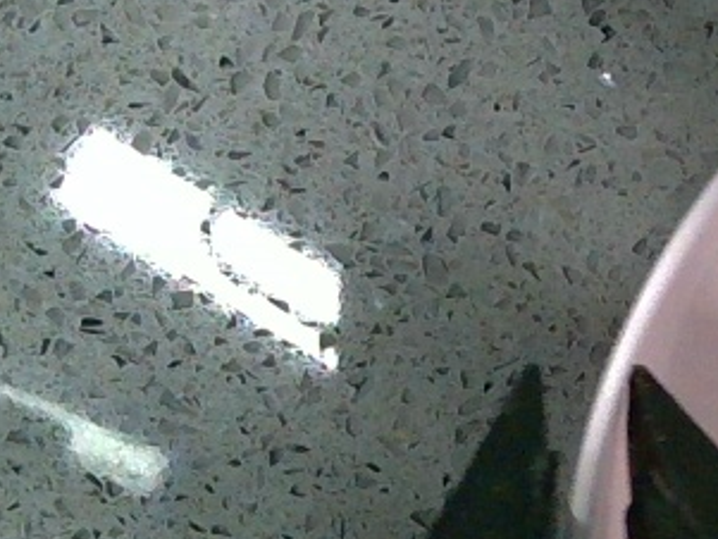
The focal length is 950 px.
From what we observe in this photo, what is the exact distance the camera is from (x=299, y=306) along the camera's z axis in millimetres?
124

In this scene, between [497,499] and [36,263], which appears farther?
[36,263]

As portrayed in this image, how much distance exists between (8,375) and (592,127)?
0.267ft

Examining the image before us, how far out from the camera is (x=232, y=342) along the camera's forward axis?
0.414 feet

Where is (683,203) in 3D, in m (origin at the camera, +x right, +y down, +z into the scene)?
(0.041, -0.008, 0.117)

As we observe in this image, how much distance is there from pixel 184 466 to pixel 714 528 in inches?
2.97

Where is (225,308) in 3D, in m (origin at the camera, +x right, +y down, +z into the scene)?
(-0.017, 0.005, 0.126)

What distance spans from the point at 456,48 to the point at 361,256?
29 millimetres

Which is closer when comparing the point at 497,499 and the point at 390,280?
the point at 497,499

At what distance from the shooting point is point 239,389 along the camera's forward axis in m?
0.127

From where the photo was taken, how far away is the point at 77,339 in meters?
0.128

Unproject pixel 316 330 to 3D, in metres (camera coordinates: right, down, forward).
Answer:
(-0.005, 0.008, 0.125)

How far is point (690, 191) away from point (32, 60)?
8.5 cm

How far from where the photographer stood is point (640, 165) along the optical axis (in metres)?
0.116

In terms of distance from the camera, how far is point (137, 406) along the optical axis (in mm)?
129

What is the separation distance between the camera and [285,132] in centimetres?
12.1

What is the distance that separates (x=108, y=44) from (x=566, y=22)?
0.058 m

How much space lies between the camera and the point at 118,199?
12.5 centimetres

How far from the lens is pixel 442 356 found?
12.3 centimetres

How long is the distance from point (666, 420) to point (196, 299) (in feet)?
0.209

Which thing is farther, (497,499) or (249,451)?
(249,451)
